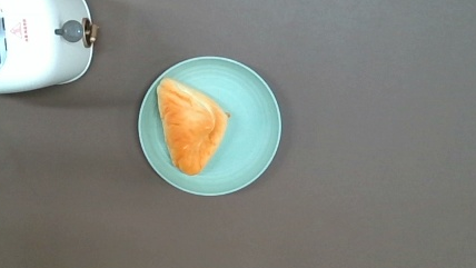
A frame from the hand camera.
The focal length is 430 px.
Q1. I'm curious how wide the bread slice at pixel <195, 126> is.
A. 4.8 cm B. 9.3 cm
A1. B

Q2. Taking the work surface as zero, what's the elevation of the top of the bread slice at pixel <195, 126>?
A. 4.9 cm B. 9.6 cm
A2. A

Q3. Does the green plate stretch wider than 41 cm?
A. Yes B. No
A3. B

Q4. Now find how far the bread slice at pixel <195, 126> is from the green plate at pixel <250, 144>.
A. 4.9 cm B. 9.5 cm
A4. B

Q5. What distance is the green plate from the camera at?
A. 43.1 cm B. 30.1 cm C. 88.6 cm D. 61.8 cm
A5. D

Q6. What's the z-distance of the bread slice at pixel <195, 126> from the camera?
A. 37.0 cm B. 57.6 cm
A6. B

